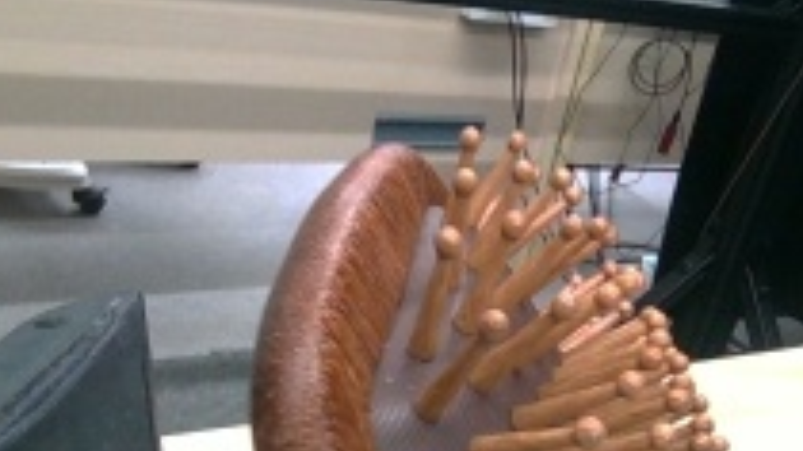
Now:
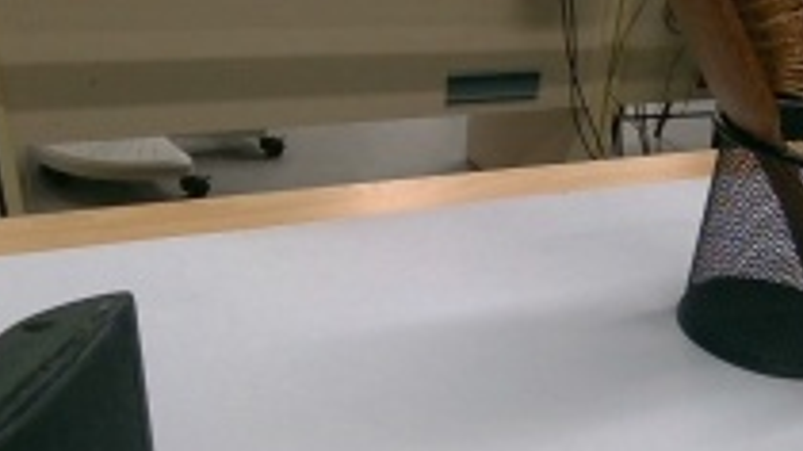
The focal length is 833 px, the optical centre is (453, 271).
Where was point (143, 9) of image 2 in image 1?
[5, 14]
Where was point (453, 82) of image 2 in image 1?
[381, 125]
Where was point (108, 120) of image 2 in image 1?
out of view
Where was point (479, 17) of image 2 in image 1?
[418, 56]
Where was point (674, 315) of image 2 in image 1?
out of view
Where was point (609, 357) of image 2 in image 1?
out of view
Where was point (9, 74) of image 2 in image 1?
out of view
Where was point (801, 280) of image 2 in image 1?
out of view
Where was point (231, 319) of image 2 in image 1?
out of view
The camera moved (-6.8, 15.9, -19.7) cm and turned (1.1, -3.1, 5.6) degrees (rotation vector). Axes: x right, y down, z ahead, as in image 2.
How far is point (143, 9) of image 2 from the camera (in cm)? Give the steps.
Same point in image 1: (5, 14)
Lens distortion: small
With the camera's turn undone = (5, 14) rotated by (-1.1, 3.1, -5.6) degrees = (42, 79)
Shift in x = 42 - 143 = -101 px
Pixels from centre = 42 - 453 = -411 px
Depth = (focal length × move right - pixels from centre × move ahead) / shift = (833 × (-6.8) - (-411) × (-19.7)) / (-101) = (-5664.4 - 8096.7) / (-101) = -13761.1 / (-101) = 136.2 cm
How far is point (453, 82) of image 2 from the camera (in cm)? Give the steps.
Same point in image 1: (381, 125)
Lens distortion: small
With the camera's turn undone = (381, 125) rotated by (-1.1, 3.1, -5.6) degrees = (413, 147)
Shift in y = 147 - 82 = 65 px
Pixels from centre = 147 - 271 = -124 px
Depth = (focal length × move down - pixels from centre × move ahead) / shift = (833 × 15.9 - (-124) × (-19.7)) / 65 = (13244.7 - 2442.8) / 65 = 10801.9 / 65 = 166.2 cm
